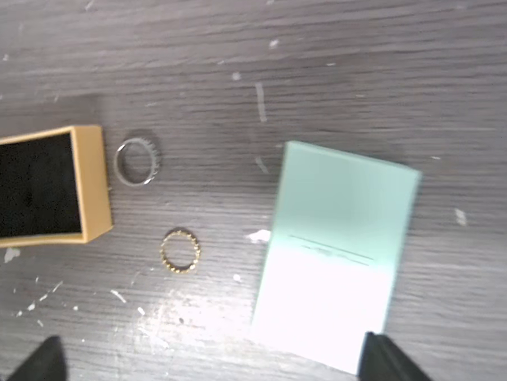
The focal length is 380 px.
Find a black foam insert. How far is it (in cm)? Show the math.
Pixel: (22, 176)
Edge pixels: (15, 143), (25, 235)
Span in the image = sqrt((25 - 15)^2 + (235 - 143)^2) = 93 px
True span ≈ 4.6 cm
Depth = focal length * true span / span in the image = 380 * 4.6 / 93 = 18.8 cm
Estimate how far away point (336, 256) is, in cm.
15.1
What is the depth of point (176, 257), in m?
0.184
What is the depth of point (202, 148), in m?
0.180
